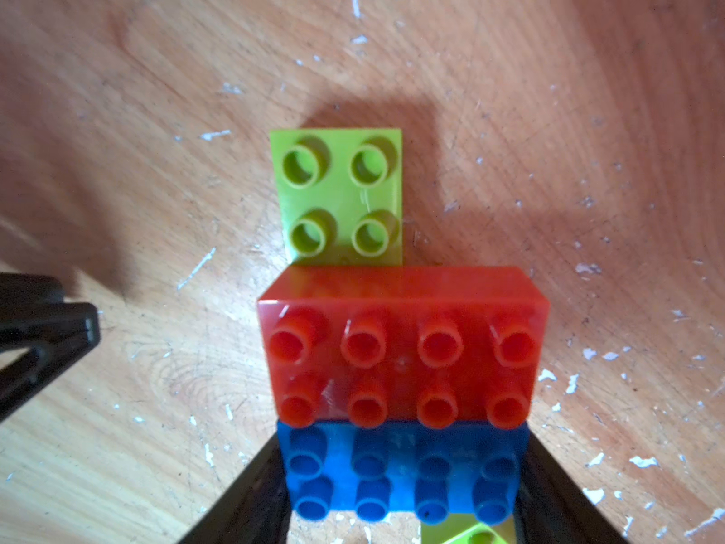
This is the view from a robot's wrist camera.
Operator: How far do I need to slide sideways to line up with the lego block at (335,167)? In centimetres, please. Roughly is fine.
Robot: left 2 centimetres
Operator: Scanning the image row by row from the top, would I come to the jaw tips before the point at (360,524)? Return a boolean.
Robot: true
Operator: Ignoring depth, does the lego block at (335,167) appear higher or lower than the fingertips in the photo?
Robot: higher
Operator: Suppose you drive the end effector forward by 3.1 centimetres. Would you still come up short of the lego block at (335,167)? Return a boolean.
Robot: false
